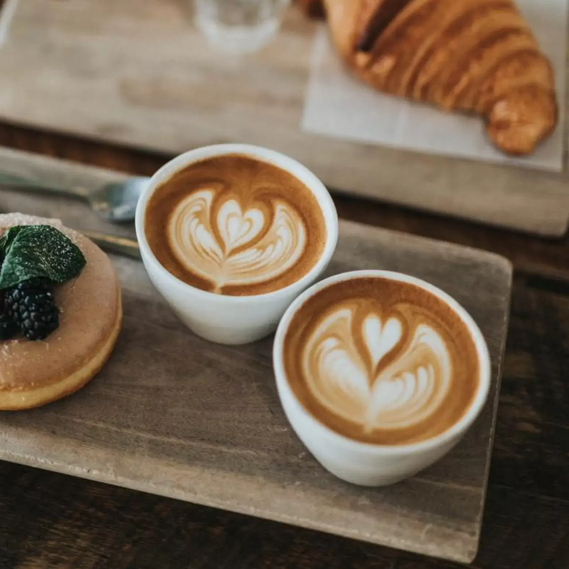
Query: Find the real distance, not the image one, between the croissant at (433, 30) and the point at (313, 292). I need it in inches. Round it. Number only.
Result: 7
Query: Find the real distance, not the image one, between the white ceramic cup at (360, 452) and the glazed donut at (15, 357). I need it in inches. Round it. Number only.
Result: 6
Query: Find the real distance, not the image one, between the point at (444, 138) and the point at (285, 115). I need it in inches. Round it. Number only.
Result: 3
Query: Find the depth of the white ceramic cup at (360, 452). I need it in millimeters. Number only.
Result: 611
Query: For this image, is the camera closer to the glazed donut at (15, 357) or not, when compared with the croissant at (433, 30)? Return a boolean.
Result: True
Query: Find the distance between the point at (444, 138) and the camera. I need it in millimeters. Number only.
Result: 784
